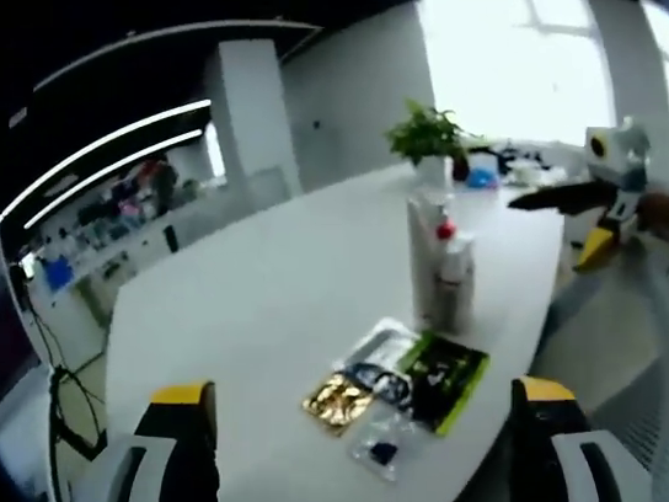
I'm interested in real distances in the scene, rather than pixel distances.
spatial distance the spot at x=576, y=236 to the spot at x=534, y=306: 2.094 metres
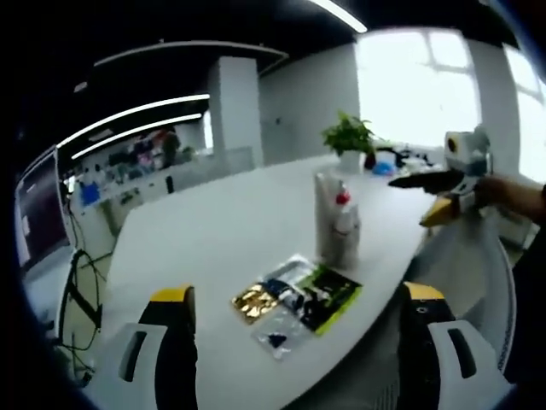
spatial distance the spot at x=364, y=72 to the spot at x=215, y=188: 2.272 metres
